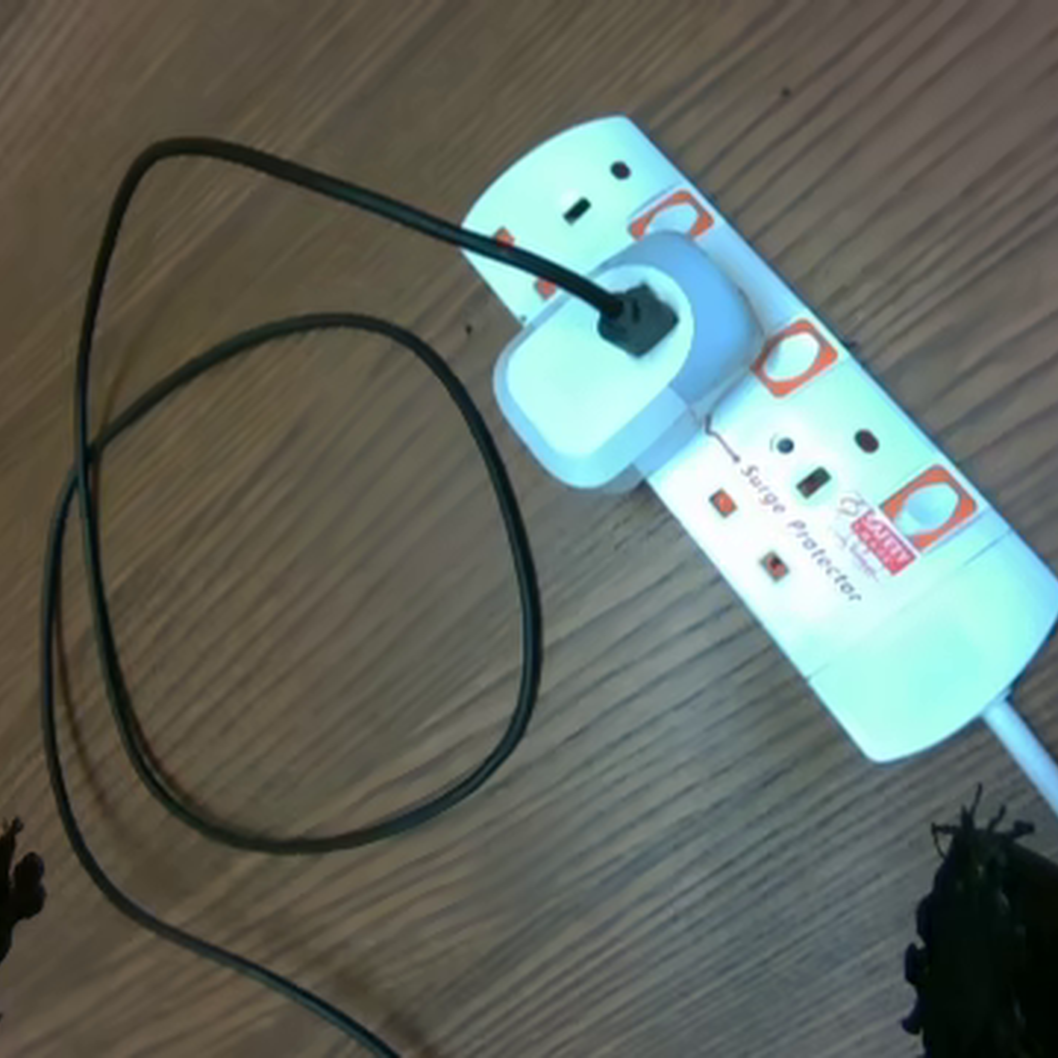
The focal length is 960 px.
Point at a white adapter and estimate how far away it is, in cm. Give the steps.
Pixel: (900, 592)
Edge pixels: (763, 624), (943, 455)
Apparent span = sqrt((943 - 763)**2 + (624 - 455)**2) = 247 px
Physical span ~ 6.5 cm
Depth = focal length * physical span / apparent span = 960 * 6.5 / 247 = 25.3 cm
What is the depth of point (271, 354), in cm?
36.6
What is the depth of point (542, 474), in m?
0.318
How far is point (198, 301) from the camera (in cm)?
38.2
